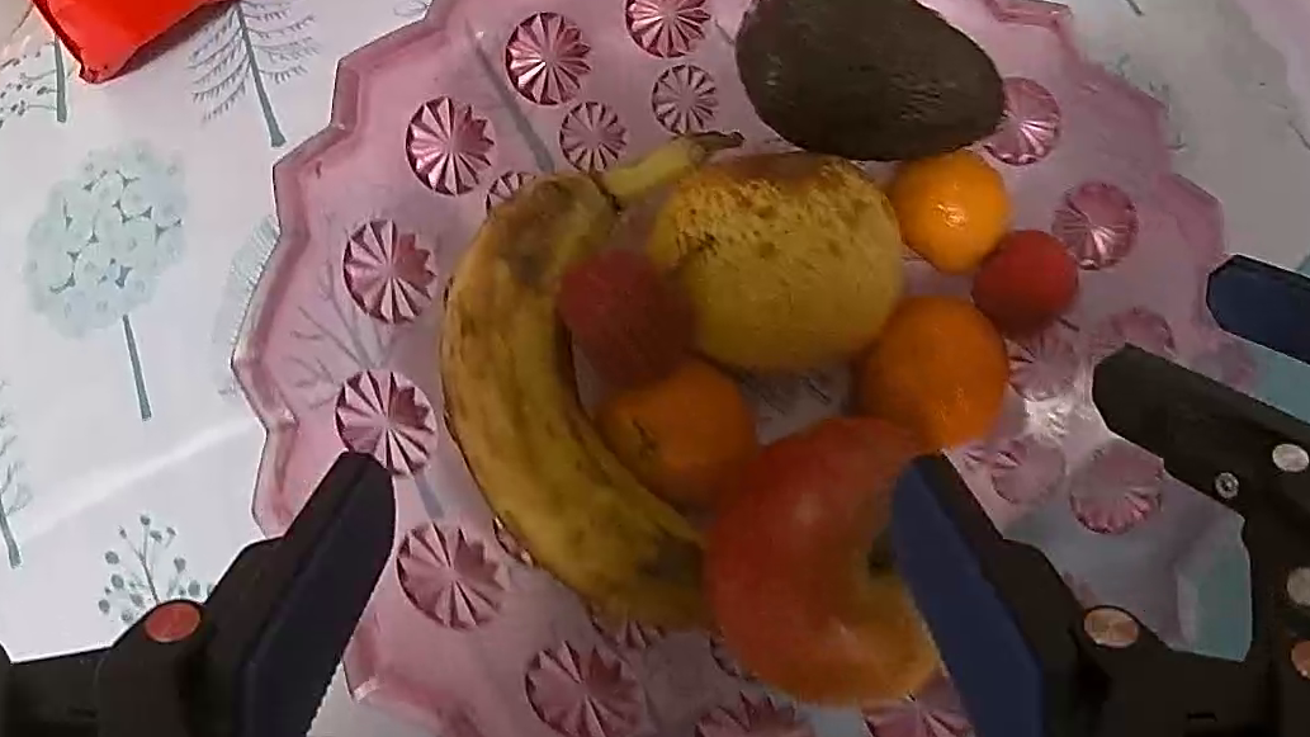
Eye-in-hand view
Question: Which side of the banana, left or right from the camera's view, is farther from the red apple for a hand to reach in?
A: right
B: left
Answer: B

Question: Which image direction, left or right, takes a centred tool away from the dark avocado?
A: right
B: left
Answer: B

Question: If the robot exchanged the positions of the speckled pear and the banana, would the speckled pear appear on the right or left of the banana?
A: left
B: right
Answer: A

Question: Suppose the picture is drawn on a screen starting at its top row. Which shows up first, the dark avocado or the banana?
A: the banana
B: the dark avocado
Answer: B

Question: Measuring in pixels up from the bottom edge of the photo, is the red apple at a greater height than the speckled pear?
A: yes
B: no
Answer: B

